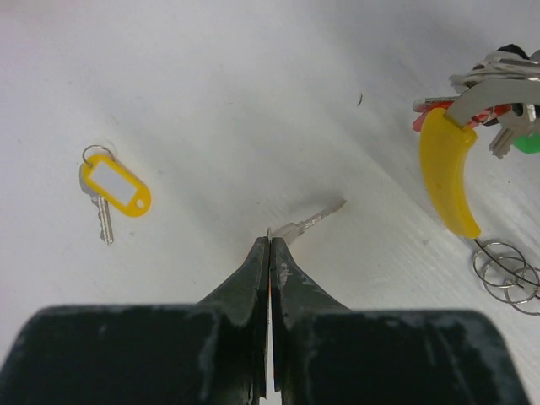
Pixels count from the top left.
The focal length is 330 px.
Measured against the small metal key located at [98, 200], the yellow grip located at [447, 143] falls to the right in the image.
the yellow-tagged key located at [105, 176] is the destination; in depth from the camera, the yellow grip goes farther
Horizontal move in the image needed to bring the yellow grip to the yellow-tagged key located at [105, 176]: left.
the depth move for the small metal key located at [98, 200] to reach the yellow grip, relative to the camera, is closer
